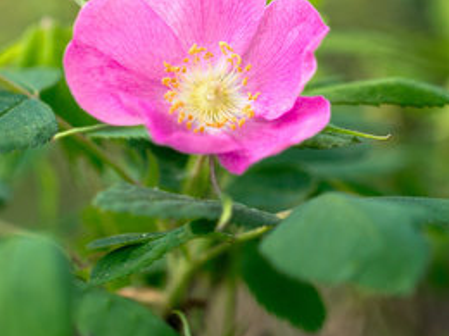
From the pink petal at pixel (118, 57), how far is the sunlit leaf at pixel (11, 321)? Use a full sentence.
The distance from the pink petal at pixel (118, 57) to the sunlit leaf at pixel (11, 321) is 7.4 cm.
What's the depth to the pink flower at pixel (202, 59)? Use a full sentence.
From the viewpoint of this photo, the pink flower at pixel (202, 59) is 25.6 cm away.
Tell me the distance between the camera and the sunlit leaf at pixel (11, 321). Use a full sentence.
The camera sees the sunlit leaf at pixel (11, 321) at a depth of 18.1 cm.
The small green leaflet at pixel (175, 205) from the pink flower at pixel (202, 59), distance? Use a full sentence.
The direct distance between the small green leaflet at pixel (175, 205) and the pink flower at pixel (202, 59) works out to 5.3 cm.
please estimate depth for the pink petal at pixel (118, 57)
Use a full sentence.
The distance from the camera to the pink petal at pixel (118, 57) is 24.0 cm.
Which lies at a shorter distance from the camera: the small green leaflet at pixel (175, 205) or pixel (230, 118)? Use a full sentence.
Between the small green leaflet at pixel (175, 205) and pixel (230, 118), the one more in the foreground is the small green leaflet at pixel (175, 205).
